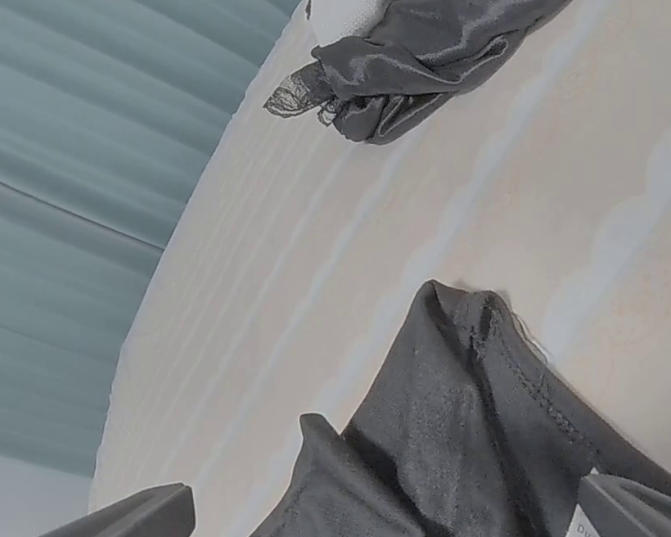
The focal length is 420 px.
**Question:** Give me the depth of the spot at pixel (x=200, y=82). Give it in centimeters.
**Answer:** about 138.0 cm

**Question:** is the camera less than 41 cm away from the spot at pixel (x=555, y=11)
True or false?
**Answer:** true

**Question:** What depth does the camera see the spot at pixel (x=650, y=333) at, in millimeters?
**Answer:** about 93 mm

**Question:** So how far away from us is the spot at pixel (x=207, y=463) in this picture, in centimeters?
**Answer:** about 32.8 cm

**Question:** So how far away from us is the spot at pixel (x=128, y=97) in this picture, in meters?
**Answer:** about 1.344 m

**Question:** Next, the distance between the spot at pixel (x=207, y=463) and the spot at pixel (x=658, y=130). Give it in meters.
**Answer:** about 0.366 m

